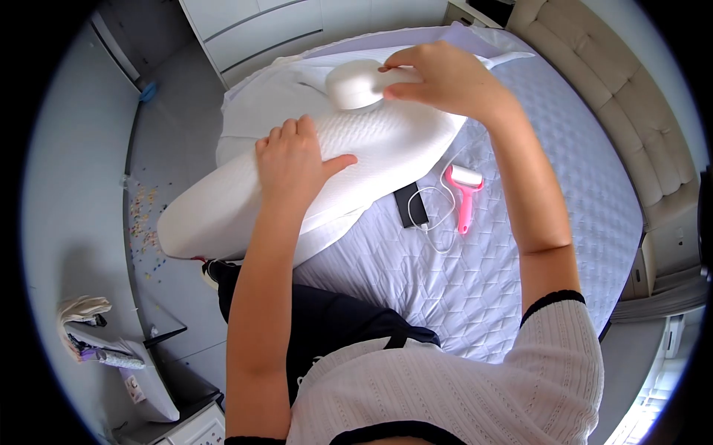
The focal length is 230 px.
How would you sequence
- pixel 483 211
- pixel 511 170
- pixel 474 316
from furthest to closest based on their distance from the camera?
pixel 483 211, pixel 474 316, pixel 511 170

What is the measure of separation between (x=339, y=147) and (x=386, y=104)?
0.291 feet

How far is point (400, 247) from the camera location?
0.569 meters

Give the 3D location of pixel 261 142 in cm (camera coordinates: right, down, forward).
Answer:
(-14.1, -10.9, 26.4)

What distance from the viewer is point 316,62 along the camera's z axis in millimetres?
652

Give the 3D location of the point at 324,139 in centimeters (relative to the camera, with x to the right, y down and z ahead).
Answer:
(-5.6, -10.9, 27.6)

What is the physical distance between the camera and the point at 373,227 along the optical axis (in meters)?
0.580

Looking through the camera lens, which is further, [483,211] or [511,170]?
[483,211]

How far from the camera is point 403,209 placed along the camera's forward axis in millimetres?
588

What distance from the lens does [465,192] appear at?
585mm

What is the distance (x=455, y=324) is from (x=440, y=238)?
23.6 centimetres

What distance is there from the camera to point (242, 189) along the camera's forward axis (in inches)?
10.23

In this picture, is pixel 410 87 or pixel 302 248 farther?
pixel 302 248

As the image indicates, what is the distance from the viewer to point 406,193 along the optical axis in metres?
0.601

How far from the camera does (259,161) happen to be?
10.12 inches

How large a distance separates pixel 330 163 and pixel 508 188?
223 mm

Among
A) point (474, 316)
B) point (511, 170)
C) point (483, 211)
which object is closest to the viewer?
point (511, 170)

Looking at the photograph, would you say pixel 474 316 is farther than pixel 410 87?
Yes

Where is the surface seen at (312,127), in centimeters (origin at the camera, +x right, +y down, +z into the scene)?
(-7.1, -12.4, 26.5)

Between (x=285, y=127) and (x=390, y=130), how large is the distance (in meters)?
0.140

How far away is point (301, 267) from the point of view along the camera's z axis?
55.6 cm

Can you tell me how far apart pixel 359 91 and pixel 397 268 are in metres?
0.426

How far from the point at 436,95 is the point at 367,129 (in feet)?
0.395
